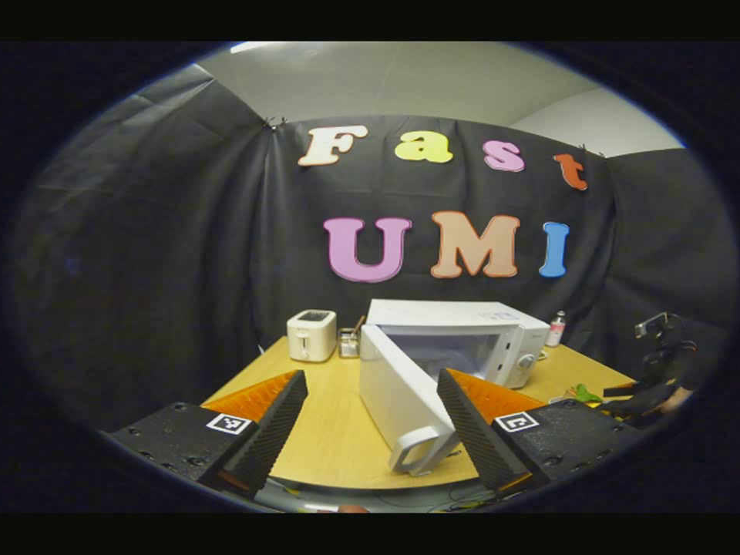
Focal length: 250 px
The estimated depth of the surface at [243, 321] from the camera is 89.6 cm.
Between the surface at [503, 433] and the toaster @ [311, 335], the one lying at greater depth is the toaster @ [311, 335].
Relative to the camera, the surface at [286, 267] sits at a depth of 91.3 cm.
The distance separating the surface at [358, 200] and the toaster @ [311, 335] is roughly 56.5 cm.
